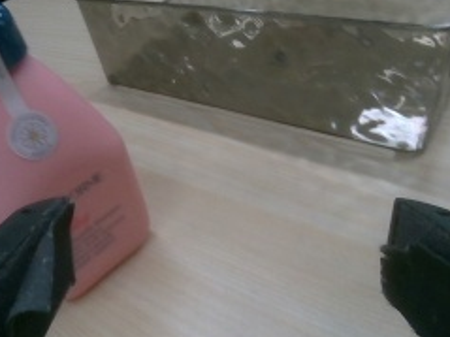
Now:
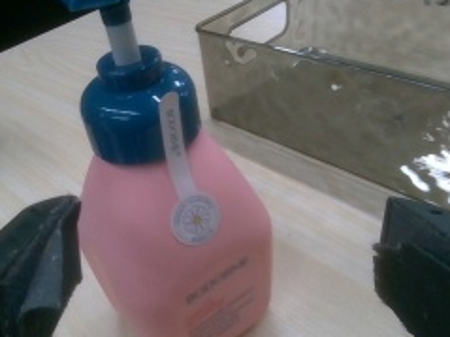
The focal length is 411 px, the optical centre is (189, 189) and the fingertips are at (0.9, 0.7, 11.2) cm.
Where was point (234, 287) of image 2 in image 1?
[96, 204]
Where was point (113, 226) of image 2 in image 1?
out of view
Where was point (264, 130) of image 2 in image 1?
[154, 86]
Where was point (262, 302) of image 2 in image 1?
[139, 223]
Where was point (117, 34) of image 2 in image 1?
out of view
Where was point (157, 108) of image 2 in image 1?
out of view
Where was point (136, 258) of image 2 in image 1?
out of view
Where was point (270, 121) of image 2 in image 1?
[157, 76]
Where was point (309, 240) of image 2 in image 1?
[193, 172]
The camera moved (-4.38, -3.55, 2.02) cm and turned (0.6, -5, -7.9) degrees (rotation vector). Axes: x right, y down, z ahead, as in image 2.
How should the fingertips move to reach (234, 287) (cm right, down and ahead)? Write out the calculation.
Match in image 1: (96, 204)
Lens distortion: small
Corrected for the turn = (96, 204) rotated by (-0.6, 5, 7.9) degrees = (131, 198)
Shift in x = 131 - 234 = -103 px
Pixels from centre = 131 - 189 = -58 px
Depth = (focal length · move right - pixels from centre · move ahead) / shift = (411 · (-4.38) - (-58) · 2.02) / (-103) = (-1800.18 - (-117.16)) / (-103) = -1683.02 / (-103) = 16.3 cm
Right of the camera = (x - centre x) · depth / focal length = (234 - 189) · 16.3 / 411 = 1.8 cm
Down from the camera = (y - centre y) · depth / focal length = (287 - 189) · 16.3 / 411 = 3.9 cm
Offset = (right, down, depth) - fingertips = (1.8, 3.9, 16.3) - (0.9, 0.7, 11.2) = (0.9, 3.2, 5.1) cm
Would closing now pinch that exact spot? no
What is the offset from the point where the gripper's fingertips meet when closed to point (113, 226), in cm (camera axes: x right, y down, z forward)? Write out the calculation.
Match in image 1: out of view, so can't triangulate
Depth ≈ 14.0 cm
Right of the camera = (x - centre x) · depth / focal length = (113 - 189) · 14.0 / 411 = -2.6 cm
Down from the camera = (y - centre y) · depth / focal length = (226 - 189) · 14.0 / 411 = 1.3 cm
Offset = (right, down, depth) - fingertips = (-2.6, 1.3, 14.0) - (0.9, 0.7, 11.2) = (-3.5, 0.6, 2.8) cm
Would closing now pinch that exact spot? no
